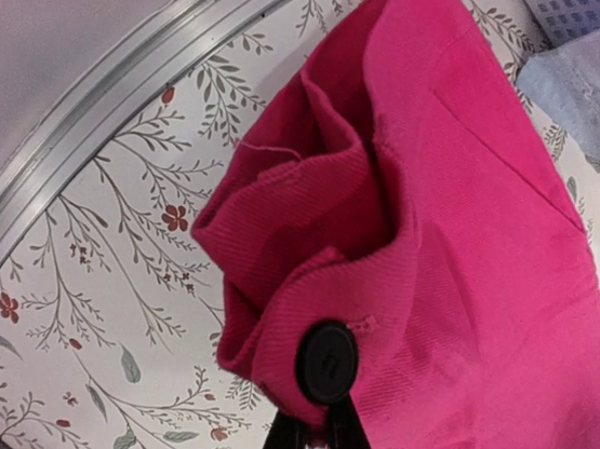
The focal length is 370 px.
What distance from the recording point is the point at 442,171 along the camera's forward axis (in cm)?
18.6

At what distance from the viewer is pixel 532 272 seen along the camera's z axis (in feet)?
0.71

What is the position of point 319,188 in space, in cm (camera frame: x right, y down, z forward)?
(0.6, -1.1, 10.8)

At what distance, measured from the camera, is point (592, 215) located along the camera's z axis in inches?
9.48

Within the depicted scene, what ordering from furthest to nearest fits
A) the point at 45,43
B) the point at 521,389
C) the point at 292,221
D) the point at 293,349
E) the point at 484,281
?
the point at 521,389 > the point at 484,281 > the point at 45,43 > the point at 292,221 > the point at 293,349

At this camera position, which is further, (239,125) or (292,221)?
(239,125)

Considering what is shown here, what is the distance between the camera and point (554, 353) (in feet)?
0.78

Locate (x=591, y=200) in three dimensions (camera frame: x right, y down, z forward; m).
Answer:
(0.240, -0.019, 0.237)

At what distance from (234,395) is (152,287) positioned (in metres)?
0.08

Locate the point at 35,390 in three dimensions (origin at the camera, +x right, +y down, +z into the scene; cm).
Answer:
(-17.3, 10.8, 18.1)

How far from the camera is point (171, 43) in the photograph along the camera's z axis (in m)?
0.16

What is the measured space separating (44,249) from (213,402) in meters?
0.13

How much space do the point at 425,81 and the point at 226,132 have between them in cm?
10.5

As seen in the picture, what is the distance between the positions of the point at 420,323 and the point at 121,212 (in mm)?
169

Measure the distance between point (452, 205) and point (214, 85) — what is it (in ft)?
0.46

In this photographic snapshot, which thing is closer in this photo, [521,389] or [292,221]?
[292,221]

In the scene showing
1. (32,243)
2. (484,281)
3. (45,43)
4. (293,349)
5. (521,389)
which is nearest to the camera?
(293,349)

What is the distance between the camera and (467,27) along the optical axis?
0.582 feet

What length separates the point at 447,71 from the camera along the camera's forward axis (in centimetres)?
17.9

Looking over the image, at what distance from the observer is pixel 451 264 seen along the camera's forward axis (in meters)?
0.20

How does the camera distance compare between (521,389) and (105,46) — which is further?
(521,389)

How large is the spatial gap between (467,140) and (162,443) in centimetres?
26.8

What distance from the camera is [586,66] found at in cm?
14.4
